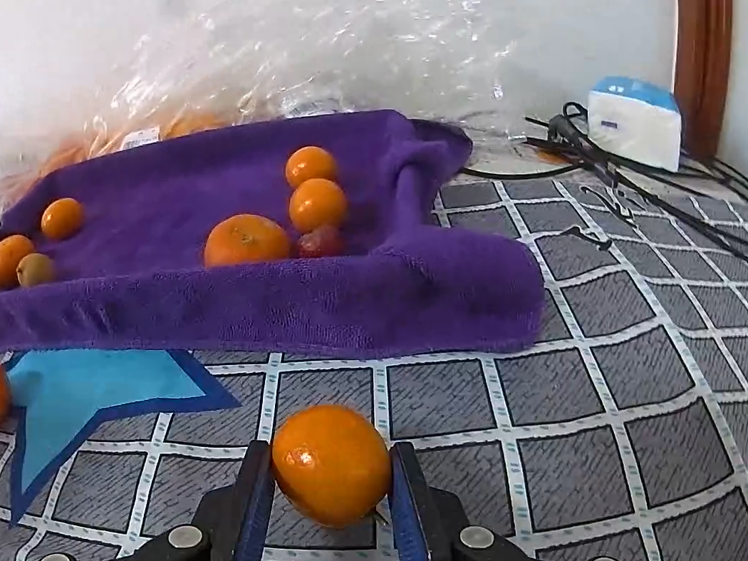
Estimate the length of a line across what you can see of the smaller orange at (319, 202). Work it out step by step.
Real size ≈ 3.0 cm
Edge pixels: (289, 209), (346, 197)
Apparent size = √((346 − 289)² + (209 − 197)²) = 58 px
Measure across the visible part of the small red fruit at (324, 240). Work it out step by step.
Real size ≈ 2.1 cm
Edge pixels: (297, 242), (341, 239)
Apparent size = √((341 − 297)² + (242 − 239)²) = 44 px
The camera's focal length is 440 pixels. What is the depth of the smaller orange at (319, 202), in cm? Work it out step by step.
Depth = focal length × real size / apparent size = 440 × 3.0 / 58 = 22.8 cm
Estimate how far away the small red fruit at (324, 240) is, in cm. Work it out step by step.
Depth = focal length × real size / apparent size = 440 × 2.1 / 44 = 21.0 cm
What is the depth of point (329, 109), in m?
0.33
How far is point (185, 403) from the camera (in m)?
0.17
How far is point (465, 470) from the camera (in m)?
0.13
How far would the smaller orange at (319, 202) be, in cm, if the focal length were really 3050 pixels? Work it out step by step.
Depth = focal length × real size / apparent size = 3050 × 3.0 / 58 = 157.8 cm
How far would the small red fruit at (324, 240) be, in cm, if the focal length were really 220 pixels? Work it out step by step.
Depth = focal length × real size / apparent size = 220 × 2.1 / 44 = 10.5 cm
